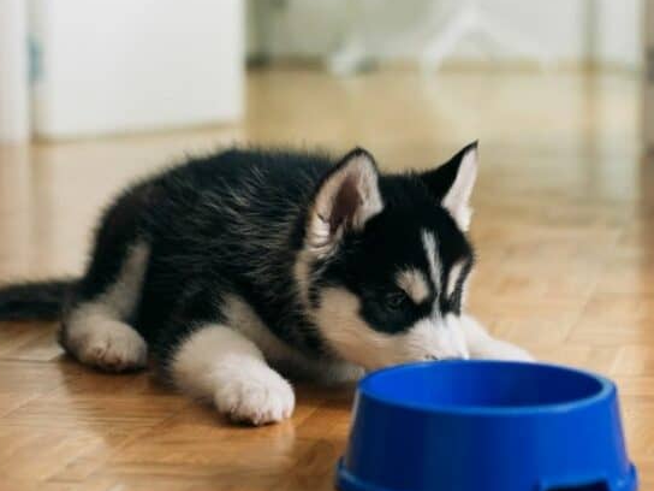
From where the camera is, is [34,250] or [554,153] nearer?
[34,250]

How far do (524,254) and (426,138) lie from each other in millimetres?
2460

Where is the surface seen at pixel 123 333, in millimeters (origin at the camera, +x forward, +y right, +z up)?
(2385, -291, -126)

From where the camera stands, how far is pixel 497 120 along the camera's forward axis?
22.2 ft

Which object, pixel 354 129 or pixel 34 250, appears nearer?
pixel 34 250

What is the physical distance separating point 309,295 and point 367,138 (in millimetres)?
3790

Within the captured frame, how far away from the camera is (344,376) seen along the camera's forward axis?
2.27 m

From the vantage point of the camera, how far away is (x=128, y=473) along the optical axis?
1.80 meters

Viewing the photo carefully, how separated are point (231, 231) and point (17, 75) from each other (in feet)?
12.1

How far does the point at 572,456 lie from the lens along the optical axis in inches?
64.0

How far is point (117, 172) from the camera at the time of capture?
5024mm

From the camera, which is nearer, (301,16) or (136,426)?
(136,426)

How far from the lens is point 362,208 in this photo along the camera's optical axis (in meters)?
2.04

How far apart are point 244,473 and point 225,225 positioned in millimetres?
604

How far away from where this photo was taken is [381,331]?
2.01m

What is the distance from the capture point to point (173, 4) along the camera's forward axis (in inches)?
256

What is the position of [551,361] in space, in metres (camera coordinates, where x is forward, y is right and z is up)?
(2.41, 0.33, -0.17)

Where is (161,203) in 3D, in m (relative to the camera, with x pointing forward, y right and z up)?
(2.47, -0.24, 0.06)

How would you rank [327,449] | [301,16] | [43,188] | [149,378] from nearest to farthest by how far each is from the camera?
[327,449] → [149,378] → [43,188] → [301,16]

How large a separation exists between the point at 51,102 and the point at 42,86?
0.08 metres

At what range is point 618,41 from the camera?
988cm

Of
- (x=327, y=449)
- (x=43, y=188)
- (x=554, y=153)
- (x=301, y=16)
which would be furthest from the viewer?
(x=301, y=16)

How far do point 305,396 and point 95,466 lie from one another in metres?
0.44
